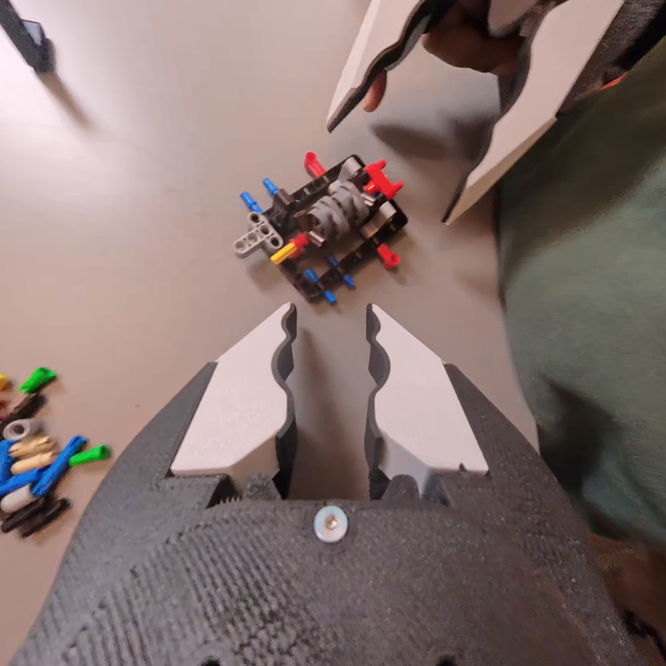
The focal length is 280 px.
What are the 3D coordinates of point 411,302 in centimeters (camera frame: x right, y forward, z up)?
(5.3, 18.8, 2.1)

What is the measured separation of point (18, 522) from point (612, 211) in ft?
1.012

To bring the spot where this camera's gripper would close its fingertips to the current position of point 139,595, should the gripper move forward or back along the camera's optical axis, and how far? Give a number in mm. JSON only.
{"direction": "back", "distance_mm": 111}

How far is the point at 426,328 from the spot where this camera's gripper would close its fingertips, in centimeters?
7.4

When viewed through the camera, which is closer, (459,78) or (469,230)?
(469,230)

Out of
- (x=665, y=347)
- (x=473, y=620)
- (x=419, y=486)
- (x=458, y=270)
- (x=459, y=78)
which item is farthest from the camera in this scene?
(x=459, y=78)

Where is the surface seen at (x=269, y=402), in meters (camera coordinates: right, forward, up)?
(-0.018, 0.079, -0.020)

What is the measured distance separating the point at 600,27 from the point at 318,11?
182 mm

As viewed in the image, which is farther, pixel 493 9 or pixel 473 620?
pixel 493 9

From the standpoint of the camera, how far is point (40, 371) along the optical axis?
4.74 inches

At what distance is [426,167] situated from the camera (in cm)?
21.1

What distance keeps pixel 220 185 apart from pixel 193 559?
176 mm

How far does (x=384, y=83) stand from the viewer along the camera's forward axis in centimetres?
17.8

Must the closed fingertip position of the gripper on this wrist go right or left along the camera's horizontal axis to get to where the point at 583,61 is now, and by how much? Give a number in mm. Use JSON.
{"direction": "right", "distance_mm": 112}

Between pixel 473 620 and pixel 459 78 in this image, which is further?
pixel 459 78

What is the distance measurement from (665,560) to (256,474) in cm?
201.5

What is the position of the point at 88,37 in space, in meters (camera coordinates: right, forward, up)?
(-0.135, 0.154, 0.162)

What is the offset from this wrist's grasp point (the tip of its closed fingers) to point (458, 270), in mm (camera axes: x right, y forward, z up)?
(92, 52, 32)

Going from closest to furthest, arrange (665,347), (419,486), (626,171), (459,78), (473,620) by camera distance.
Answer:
1. (473,620)
2. (419,486)
3. (665,347)
4. (626,171)
5. (459,78)

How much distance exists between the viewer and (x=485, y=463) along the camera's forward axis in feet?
0.211

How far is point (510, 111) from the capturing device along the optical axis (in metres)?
0.137

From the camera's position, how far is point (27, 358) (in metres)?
0.125

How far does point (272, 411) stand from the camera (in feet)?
0.250

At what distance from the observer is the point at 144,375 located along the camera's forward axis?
13.7 centimetres

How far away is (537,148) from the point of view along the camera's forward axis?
0.189 metres

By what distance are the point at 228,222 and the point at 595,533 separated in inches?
12.78

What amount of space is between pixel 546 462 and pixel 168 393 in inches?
9.98
